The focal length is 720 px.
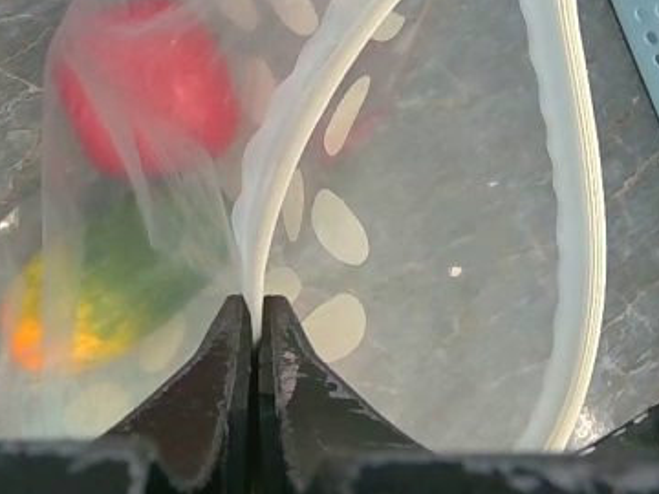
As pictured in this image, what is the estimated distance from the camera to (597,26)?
1.419 feet

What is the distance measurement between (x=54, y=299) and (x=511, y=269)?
261mm

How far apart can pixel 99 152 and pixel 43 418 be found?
0.446ft

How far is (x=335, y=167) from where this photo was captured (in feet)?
1.271

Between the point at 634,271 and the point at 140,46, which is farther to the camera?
the point at 634,271

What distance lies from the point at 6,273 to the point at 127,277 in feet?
0.190

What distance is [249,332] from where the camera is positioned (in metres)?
0.122

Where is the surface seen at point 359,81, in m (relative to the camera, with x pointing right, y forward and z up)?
(0.016, 0.384, 0.089)

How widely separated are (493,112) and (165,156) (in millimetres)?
190

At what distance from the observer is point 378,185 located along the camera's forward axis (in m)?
0.398

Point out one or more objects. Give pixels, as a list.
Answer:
- zipper (590, 198)

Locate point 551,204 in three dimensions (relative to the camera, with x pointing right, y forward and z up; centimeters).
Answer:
(13.2, 43.9, 2.6)

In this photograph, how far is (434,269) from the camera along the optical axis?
1.371 feet

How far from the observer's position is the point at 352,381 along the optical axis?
0.410 metres

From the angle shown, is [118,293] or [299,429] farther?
[118,293]

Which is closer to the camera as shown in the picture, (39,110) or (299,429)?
(299,429)

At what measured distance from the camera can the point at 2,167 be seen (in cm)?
32.6

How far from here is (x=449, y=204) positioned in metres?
0.415
